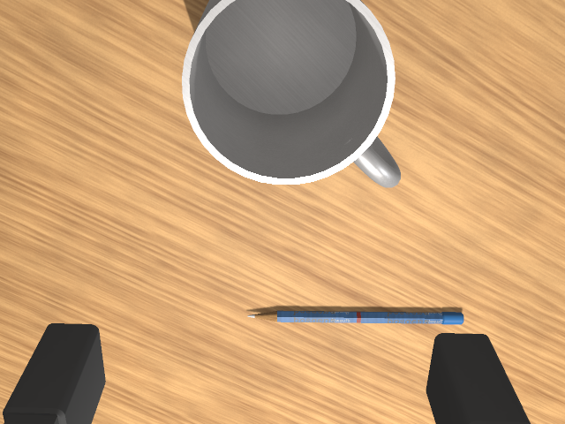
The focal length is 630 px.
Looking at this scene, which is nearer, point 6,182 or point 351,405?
point 6,182

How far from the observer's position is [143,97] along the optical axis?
339mm

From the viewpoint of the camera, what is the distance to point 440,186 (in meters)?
0.37

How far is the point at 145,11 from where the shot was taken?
319 mm

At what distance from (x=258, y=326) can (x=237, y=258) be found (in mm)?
53

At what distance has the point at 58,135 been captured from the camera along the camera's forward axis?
34.7cm

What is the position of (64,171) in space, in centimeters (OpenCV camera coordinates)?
(-12.6, -2.3, 35.7)

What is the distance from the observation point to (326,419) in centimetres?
45.0

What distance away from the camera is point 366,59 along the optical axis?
0.967 feet

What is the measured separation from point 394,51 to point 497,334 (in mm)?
203

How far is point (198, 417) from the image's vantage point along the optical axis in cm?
44.5

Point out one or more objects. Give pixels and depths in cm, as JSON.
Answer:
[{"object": "pencil", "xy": [363, 317], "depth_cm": 40.2}, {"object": "mug", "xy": [291, 88], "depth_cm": 33.6}]

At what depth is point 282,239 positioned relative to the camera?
0.38 meters

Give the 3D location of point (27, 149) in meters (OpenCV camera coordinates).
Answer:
(-0.145, -0.036, 0.350)

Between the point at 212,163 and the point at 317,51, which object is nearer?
the point at 317,51

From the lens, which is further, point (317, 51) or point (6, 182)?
point (6, 182)

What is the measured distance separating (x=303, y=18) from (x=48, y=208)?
0.18 m

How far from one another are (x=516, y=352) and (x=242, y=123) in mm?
251
